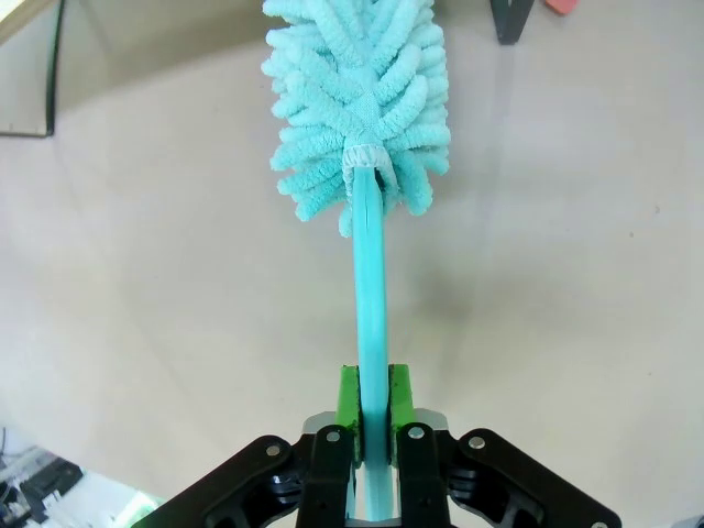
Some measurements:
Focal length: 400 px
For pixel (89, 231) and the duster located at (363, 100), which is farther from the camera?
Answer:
Pixel (89, 231).
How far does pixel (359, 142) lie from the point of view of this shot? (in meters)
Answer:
0.120 meters.
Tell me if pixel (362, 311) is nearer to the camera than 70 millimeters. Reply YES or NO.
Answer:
NO.
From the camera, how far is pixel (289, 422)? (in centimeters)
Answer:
29.0 centimeters.
